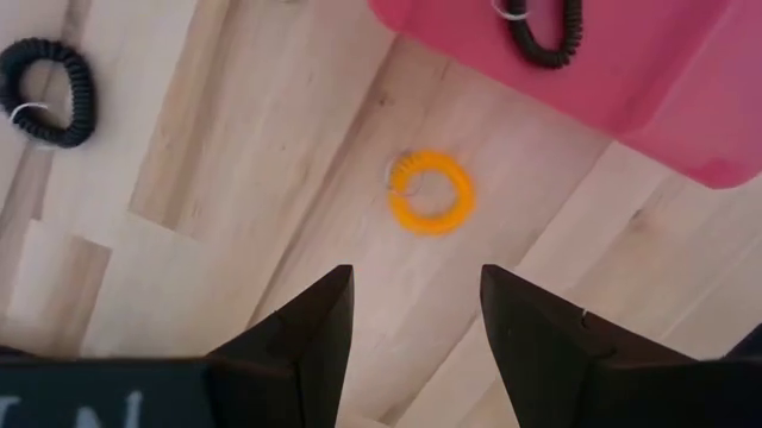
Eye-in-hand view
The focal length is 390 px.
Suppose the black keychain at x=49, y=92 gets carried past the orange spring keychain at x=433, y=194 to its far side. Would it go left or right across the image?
Right.

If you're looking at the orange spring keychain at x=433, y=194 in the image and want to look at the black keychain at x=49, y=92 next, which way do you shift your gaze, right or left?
Left.

